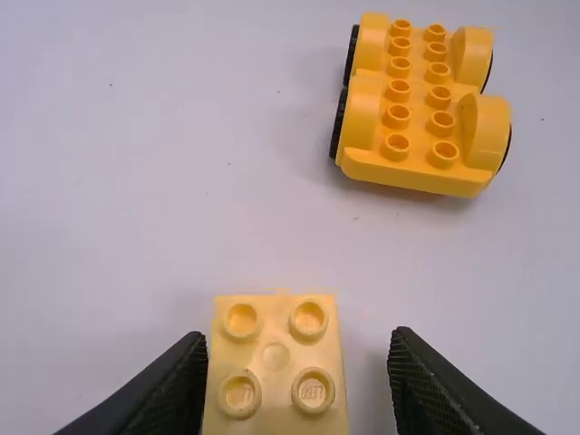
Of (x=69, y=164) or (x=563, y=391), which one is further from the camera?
(x=69, y=164)

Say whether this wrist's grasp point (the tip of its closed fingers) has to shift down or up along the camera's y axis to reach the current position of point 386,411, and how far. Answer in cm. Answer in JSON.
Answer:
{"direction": "down", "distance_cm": 1.8}

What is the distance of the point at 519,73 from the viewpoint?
0.190m

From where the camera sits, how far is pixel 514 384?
10.2cm

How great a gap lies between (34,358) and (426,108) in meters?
0.153

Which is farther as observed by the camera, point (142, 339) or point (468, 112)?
point (468, 112)

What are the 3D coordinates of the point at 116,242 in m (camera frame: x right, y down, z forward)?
(-0.062, 0.007, 0.120)

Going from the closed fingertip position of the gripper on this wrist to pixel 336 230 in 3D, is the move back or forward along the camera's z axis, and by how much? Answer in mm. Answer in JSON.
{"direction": "forward", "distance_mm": 33}

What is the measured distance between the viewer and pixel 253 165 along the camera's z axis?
14.3cm

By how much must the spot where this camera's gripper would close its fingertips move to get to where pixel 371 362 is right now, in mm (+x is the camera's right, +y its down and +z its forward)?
(21, 7, 8)

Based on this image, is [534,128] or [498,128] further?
[534,128]

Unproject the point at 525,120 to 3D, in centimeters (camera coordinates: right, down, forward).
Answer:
(10.9, -4.8, 16.8)

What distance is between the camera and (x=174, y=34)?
0.193 metres

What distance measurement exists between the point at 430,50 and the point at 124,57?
149mm

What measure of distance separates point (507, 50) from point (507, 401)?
7.57 inches

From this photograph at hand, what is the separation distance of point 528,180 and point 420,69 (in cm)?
6.5

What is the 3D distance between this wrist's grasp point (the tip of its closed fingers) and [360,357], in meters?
0.021

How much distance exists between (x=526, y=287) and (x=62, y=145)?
184mm

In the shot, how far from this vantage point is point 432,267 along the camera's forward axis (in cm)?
12.2

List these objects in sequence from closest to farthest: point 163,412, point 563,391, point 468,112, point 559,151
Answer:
point 163,412 < point 563,391 < point 468,112 < point 559,151

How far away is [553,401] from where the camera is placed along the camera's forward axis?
0.100 m

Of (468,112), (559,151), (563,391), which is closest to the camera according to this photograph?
(563,391)

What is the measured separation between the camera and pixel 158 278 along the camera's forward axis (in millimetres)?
114

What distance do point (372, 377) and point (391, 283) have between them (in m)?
0.031

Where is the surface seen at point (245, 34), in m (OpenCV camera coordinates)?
(-0.029, -0.104, 0.197)

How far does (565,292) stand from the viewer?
11.9 centimetres

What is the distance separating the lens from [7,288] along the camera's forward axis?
0.109m
